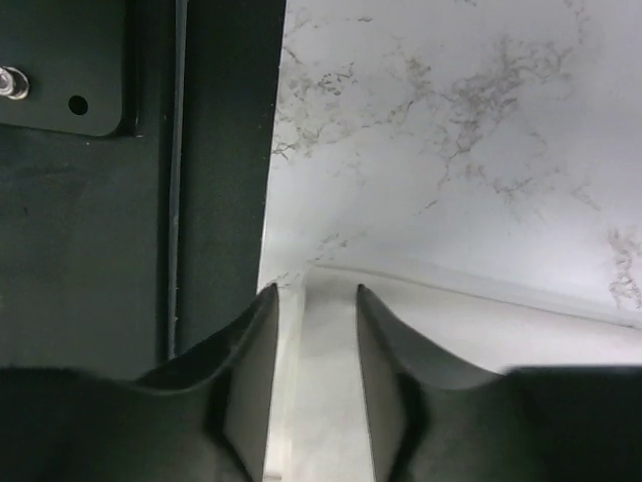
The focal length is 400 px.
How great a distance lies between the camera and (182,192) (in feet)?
0.511

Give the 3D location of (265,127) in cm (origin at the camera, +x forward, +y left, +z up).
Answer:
(15.0, 2.1, 4.2)

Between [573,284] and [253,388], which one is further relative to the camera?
[573,284]

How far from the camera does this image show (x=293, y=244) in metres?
0.161

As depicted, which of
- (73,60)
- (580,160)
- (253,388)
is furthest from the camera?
(580,160)

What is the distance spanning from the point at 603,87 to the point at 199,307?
6.99 inches

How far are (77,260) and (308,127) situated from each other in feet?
0.344

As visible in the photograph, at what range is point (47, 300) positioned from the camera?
6.38 inches

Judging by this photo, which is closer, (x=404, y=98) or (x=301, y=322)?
(x=404, y=98)

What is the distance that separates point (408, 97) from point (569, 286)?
10.5 cm

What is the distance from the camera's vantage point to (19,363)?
6.66 inches

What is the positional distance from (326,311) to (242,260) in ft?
0.134

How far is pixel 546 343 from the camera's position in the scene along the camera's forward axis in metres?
0.177

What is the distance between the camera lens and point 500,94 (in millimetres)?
146

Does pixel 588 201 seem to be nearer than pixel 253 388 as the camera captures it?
No

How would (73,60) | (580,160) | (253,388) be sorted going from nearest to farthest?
(253,388) → (73,60) → (580,160)

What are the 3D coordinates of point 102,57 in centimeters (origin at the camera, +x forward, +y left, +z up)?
(13.1, 7.2, 6.1)

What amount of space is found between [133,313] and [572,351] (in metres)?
0.193

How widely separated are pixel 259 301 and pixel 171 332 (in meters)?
0.068

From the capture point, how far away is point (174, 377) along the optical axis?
72mm

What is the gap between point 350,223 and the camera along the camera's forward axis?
0.159m

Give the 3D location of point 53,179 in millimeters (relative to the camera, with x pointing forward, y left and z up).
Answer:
(148, 99, 23)

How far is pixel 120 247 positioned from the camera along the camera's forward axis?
158 millimetres
